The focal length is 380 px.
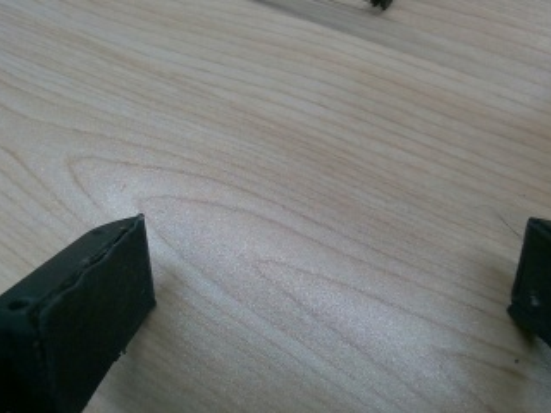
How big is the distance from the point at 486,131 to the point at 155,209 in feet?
0.344

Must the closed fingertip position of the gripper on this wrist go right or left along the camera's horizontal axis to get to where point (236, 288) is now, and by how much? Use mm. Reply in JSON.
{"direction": "left", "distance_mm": 26}

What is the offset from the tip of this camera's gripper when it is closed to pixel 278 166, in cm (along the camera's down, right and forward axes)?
(-1.9, -1.5, 0.2)

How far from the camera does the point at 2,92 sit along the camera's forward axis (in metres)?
0.135

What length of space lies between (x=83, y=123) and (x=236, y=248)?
6.9 centimetres

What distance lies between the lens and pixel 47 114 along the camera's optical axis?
129mm

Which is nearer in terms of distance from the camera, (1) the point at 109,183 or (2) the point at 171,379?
(2) the point at 171,379

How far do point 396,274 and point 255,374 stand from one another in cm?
4.3

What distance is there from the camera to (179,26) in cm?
14.5

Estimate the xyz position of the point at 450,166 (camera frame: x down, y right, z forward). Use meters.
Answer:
(-0.012, 0.053, 0.110)

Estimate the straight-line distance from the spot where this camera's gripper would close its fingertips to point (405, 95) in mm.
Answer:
54

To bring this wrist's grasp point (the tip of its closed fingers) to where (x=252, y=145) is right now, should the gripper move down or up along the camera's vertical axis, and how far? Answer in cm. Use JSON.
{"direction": "up", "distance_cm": 2.6}

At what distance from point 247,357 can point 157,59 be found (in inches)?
4.23

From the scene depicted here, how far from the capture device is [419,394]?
0.084 metres

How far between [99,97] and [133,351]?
0.282ft

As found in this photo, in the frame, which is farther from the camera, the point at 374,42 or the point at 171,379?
the point at 374,42

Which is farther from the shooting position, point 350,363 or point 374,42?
point 374,42

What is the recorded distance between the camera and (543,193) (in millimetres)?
104

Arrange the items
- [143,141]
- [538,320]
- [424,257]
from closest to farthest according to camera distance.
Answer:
1. [538,320]
2. [424,257]
3. [143,141]

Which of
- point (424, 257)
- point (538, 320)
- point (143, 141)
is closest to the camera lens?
point (538, 320)

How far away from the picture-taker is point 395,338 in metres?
0.089

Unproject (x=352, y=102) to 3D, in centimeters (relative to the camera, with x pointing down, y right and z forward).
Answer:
(-3.5, 2.6, 12.4)

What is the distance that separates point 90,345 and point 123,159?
6.8 centimetres

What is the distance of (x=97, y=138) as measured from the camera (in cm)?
12.3

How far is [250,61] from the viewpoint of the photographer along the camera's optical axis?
0.135 m

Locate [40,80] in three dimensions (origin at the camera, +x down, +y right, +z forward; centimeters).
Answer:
(-4.5, -8.3, 13.7)

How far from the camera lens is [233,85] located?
130mm
